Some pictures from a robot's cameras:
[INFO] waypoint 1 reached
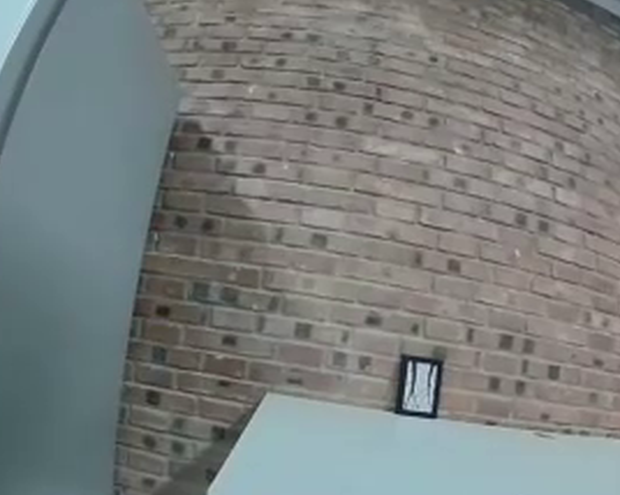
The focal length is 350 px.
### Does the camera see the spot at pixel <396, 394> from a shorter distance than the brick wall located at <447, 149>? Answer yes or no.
yes

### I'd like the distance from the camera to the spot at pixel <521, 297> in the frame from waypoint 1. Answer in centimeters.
about 91.3 cm

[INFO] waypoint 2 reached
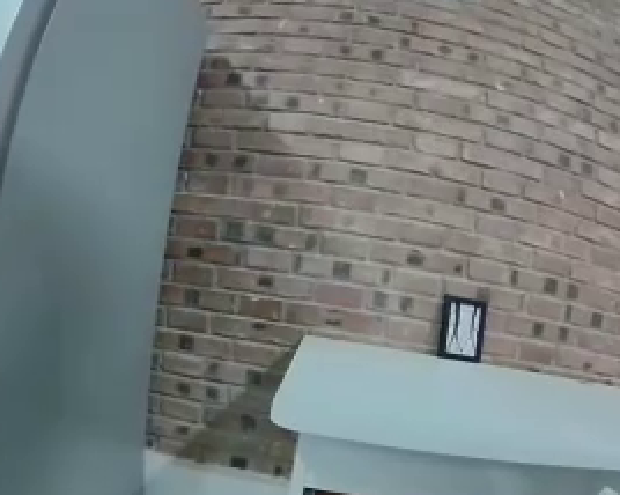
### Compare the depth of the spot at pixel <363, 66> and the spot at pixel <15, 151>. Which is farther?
the spot at pixel <363, 66>

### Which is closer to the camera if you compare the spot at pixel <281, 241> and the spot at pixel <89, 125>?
the spot at pixel <89, 125>

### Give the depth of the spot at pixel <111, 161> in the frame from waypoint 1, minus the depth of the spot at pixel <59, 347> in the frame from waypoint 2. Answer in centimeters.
20.4 cm

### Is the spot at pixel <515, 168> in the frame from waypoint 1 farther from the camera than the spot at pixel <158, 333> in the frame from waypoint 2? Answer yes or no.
yes

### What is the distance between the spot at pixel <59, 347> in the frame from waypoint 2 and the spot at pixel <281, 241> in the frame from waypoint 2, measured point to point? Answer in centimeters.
about 55.3 cm

